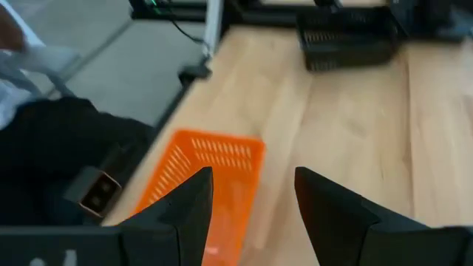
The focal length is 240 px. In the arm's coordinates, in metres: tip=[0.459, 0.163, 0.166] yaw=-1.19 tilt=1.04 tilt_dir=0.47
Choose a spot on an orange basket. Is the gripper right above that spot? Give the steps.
Orange basket: pixel (197, 150)
Going straight down, the gripper lands at: (270, 259)
Offset right in the picture ≈ -0.081 m
Offset up in the picture ≈ 0.122 m
Picture right, in the arm's axes = (cos(yaw), sin(yaw)) = (cos(-1.19), sin(-1.19)) = (0.372, -0.928)
Picture up, in the arm's axes = (-sin(yaw), cos(yaw)) = (0.928, 0.372)
Move = offset right × picture right + offset up × picture up = -0.081 × (0.372, -0.928) + 0.122 × (0.928, 0.372) = (0.083, 0.121) m
New position = tip + move = (0.459, 0.163) + (0.083, 0.121) = (0.542, 0.284) m
Distance to move = √(0.083² + 0.121²) = 0.147 m
Lined up (within 0.02 m)? 0.147 ≥ 0.02, so no
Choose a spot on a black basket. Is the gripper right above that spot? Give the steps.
Black basket: pixel (347, 35)
Going straight down, the gripper lands at: (270, 259)
Offset right in the picture ≈ 0.175 m
Offset up in the picture ≈ 0.366 m
Picture right, in the arm's axes = (cos(yaw), sin(yaw)) = (cos(-1.19), sin(-1.19)) = (0.372, -0.928)
Picture up, in the arm's axes = (-sin(yaw), cos(yaw)) = (0.928, 0.372)
Move = offset right × picture right + offset up × picture up = 0.175 × (0.372, -0.928) + 0.366 × (0.928, 0.372) = (0.405, -0.026) m
New position = tip + move = (0.459, 0.163) + (0.405, -0.026) = (0.864, 0.137) m
Distance to move = √(0.405² + (-0.026)²) = 0.406 m
Lined up (within 0.02 m)? 0.406 ≥ 0.02, so no
